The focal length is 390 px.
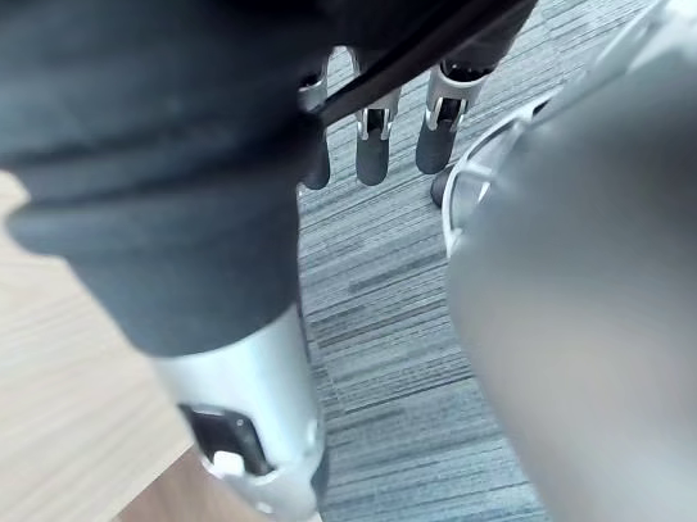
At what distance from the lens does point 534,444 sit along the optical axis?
4.60 inches

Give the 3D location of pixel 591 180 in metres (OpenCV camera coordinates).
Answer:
(0.070, -0.023, 0.117)

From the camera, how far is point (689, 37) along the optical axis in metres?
0.117

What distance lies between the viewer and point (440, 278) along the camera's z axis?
23.48 inches

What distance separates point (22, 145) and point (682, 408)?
121 millimetres

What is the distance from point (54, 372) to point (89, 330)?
0.058 meters

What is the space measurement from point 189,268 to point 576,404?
0.105 meters

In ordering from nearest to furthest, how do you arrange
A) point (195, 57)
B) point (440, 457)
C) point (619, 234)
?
point (195, 57)
point (619, 234)
point (440, 457)

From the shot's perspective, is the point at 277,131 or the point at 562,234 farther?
the point at 562,234

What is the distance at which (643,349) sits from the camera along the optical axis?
0.304ft

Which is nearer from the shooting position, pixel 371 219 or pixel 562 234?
pixel 562 234

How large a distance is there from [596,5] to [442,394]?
566 millimetres

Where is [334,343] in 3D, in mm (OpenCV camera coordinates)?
(-24, 137, 643)

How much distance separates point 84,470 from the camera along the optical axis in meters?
0.327

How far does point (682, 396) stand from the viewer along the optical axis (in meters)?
0.084

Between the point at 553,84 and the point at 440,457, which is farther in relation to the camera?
the point at 440,457

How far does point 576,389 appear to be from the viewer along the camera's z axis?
105 mm

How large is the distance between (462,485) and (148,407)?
19.49 inches

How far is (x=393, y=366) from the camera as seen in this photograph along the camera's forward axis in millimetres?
627

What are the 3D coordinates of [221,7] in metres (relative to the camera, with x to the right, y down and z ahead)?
(-0.012, -0.024, 0.036)

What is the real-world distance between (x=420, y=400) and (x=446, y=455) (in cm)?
9.7

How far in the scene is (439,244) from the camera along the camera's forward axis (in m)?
0.591

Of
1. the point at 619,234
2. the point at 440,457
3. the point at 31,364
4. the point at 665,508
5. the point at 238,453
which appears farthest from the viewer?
the point at 440,457
